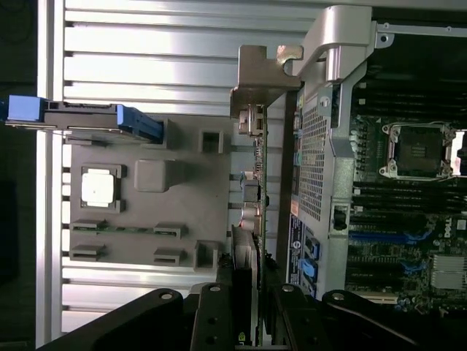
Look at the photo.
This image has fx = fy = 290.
The CPU socket at column 419, row 148 is roughly 81 millimeters across.
